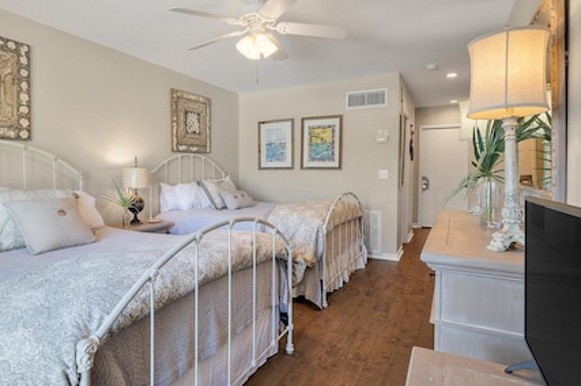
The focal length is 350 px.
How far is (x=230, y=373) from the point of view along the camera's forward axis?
176cm

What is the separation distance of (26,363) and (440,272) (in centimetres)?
134

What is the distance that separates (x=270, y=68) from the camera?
4311mm

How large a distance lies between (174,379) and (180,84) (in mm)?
3754

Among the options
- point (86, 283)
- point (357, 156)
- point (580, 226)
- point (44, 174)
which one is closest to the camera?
point (580, 226)

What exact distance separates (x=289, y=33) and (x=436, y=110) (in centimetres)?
543

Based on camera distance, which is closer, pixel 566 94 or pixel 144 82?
pixel 566 94

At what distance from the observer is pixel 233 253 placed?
1765 mm

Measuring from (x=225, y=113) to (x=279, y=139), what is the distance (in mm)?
922

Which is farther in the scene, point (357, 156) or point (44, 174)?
point (357, 156)

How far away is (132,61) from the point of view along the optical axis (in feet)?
11.8

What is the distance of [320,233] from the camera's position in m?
3.11

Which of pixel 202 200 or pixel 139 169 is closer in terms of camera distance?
pixel 139 169

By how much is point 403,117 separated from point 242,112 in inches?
95.0

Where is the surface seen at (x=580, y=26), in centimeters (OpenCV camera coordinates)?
(96, -56, 129)

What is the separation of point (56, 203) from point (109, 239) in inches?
16.3

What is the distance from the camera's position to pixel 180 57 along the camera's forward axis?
3.73 meters

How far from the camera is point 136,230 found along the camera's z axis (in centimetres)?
309

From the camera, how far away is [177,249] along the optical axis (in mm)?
1251

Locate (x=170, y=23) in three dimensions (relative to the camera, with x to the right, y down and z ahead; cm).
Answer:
(-102, -143, 283)

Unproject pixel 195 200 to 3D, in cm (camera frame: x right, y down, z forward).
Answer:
(-116, 8, 410)

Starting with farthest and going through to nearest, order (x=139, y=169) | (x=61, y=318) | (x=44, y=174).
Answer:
(x=139, y=169) → (x=44, y=174) → (x=61, y=318)

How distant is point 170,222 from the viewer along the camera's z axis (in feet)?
11.7
